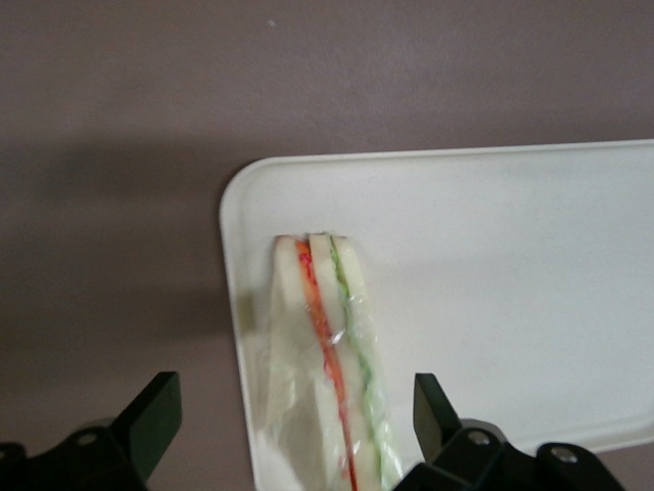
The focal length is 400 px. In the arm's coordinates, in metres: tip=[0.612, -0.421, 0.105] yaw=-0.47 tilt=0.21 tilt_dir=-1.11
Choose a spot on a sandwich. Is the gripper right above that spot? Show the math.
Sandwich: pixel (326, 359)
Spot straight below the gripper: (286, 303)
Error right in the picture ~ 0.018 m
Error up in the picture ~ -0.021 m
Picture right, in the arm's axes = (cos(yaw), sin(yaw)) = (cos(-0.47), sin(-0.47)) = (0.892, -0.453)
Picture up, in the arm's axes = (-sin(yaw), cos(yaw)) = (0.453, 0.892)
Move = error right * picture right + error up * picture up = 0.018 * (0.892, -0.453) + (-0.021) * (0.453, 0.892) = (0.007, -0.027) m
New position = tip + move = (0.612, -0.421) + (0.007, -0.027) = (0.619, -0.448) m
Length of the move = sqrt(0.007**2 + (-0.027)**2) = 0.028 m
Lined up (within 0.02 m)? 0.028 >= 0.02, so no
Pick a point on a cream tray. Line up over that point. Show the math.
Cream tray: pixel (531, 265)
Spot straight below the gripper: (286, 303)
Error right in the picture ~ 0.181 m
Error up in the picture ~ 0.003 m
Picture right, in the arm's axes = (cos(yaw), sin(yaw)) = (cos(-0.47), sin(-0.47)) = (0.892, -0.453)
Picture up, in the arm's axes = (-sin(yaw), cos(yaw)) = (0.453, 0.892)
Move = error right * picture right + error up * picture up = 0.181 * (0.892, -0.453) + 0.003 * (0.453, 0.892) = (0.163, -0.079) m
New position = tip + move = (0.612, -0.421) + (0.163, -0.079) = (0.775, -0.500) m
Length of the move = sqrt(0.163**2 + (-0.079)**2) = 0.181 m
Already lined up (within 0.02 m)? 0.181 >= 0.02, so no
